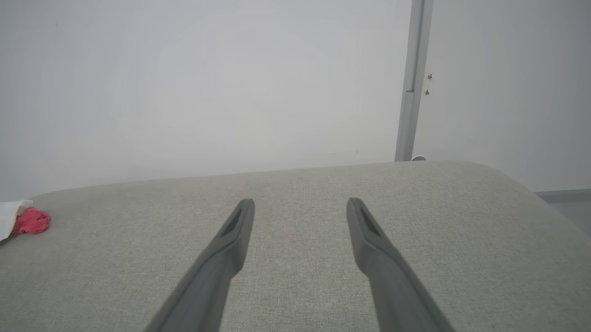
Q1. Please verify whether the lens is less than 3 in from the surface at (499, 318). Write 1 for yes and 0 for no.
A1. 0

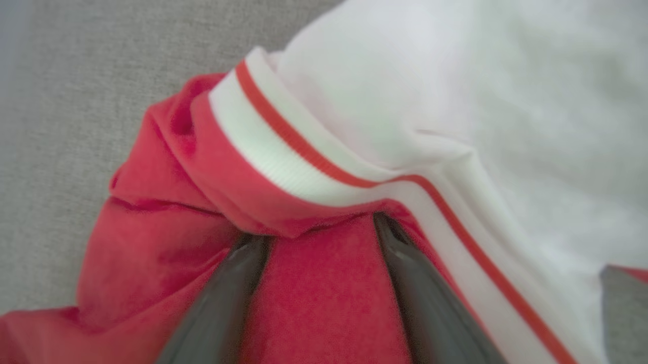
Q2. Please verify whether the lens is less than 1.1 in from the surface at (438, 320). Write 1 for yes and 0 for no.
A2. 0

